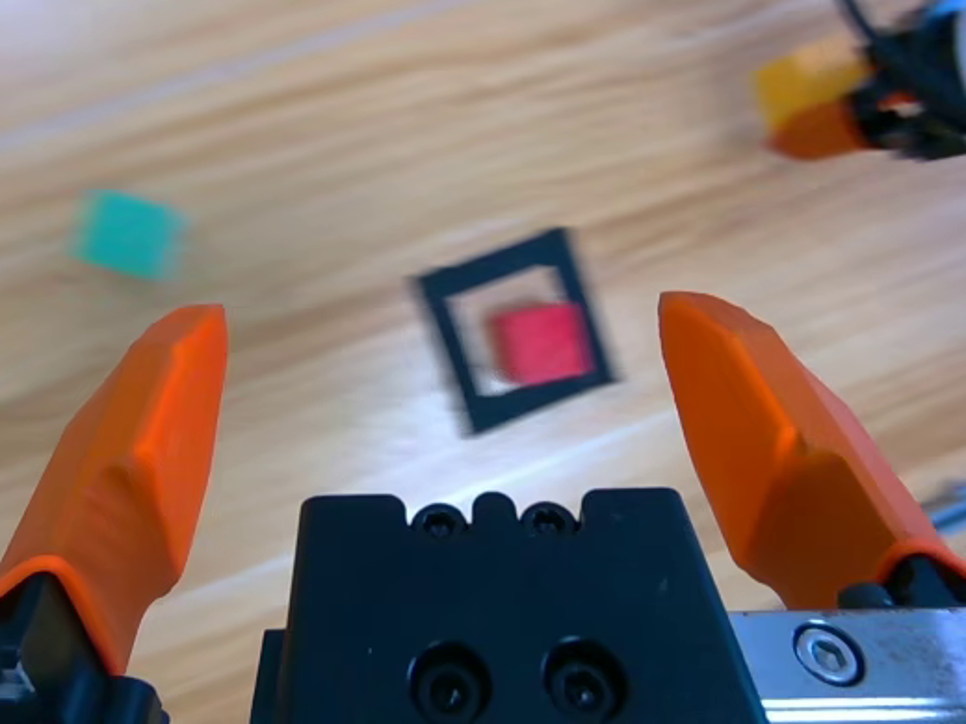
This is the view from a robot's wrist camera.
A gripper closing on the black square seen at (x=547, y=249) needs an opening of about 92 mm.
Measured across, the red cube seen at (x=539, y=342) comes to 57 mm.
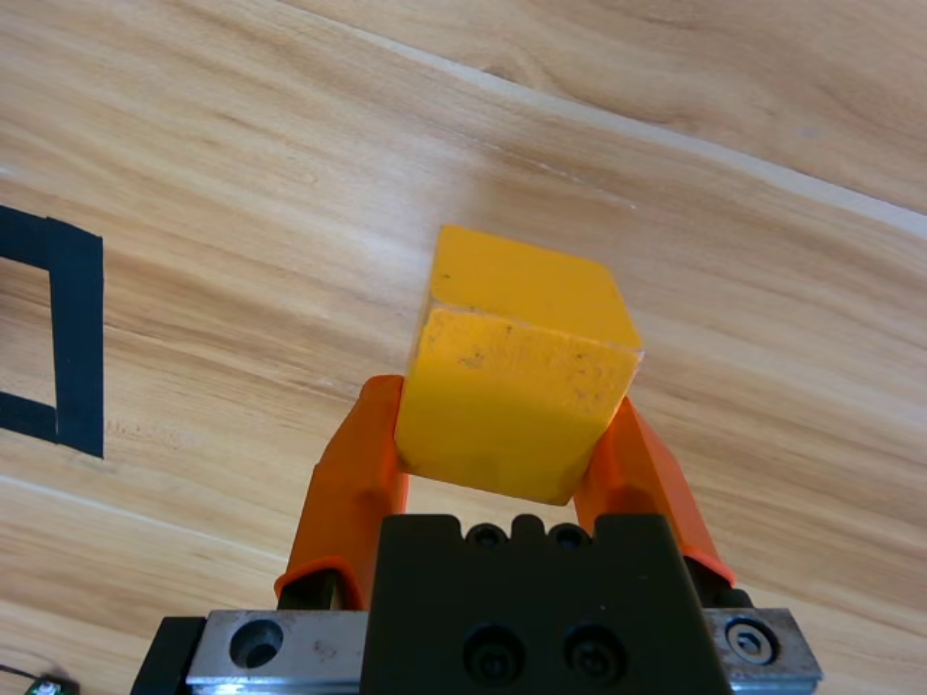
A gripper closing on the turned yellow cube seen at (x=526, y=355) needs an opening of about 41 mm.
